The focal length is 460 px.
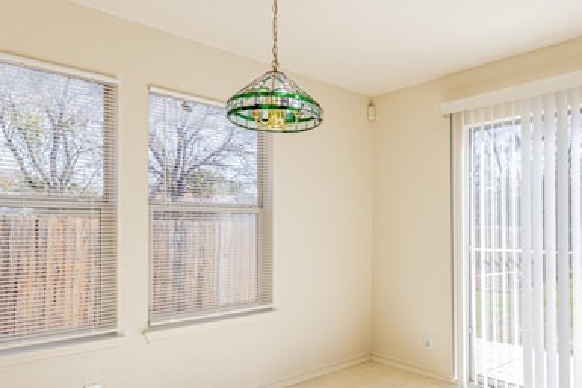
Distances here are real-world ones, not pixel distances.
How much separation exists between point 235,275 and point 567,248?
224cm

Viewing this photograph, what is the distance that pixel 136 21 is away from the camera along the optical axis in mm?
3015

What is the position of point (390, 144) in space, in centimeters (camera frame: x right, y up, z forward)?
(90, 44, 407)

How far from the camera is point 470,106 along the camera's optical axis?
3.28 m

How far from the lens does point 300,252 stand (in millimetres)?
3701

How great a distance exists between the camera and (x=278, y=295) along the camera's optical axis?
3556 millimetres

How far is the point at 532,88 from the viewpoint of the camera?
287 cm

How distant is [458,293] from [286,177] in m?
1.61

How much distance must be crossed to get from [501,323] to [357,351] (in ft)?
4.56

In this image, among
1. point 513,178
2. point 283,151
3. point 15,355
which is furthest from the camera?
point 283,151

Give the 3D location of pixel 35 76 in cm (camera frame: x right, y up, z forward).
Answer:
(-130, 60, 270)

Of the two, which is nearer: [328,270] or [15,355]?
[15,355]

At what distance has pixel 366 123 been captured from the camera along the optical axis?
4227 millimetres

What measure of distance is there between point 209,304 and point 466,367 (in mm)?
1972

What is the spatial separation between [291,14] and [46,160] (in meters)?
1.55

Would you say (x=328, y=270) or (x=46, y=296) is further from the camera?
(x=328, y=270)

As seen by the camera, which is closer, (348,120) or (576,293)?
(576,293)

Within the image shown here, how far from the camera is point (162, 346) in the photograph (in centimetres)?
297

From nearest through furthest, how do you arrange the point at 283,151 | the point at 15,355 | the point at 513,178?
the point at 15,355 < the point at 513,178 < the point at 283,151

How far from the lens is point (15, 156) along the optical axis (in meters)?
2.61

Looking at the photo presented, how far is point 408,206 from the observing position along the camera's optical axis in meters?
3.86

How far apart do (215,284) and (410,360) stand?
1.78 metres

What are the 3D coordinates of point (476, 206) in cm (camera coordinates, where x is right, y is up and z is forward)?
(140, -9, 333)
